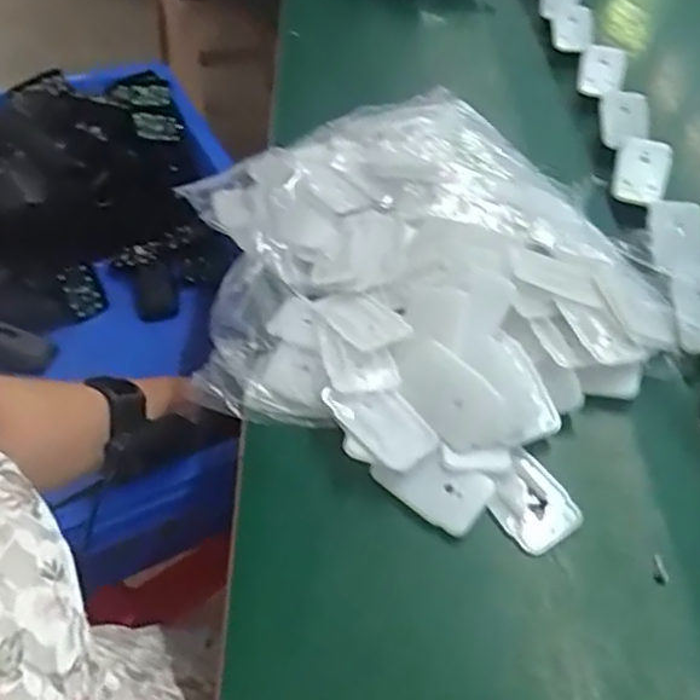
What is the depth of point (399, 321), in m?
0.48
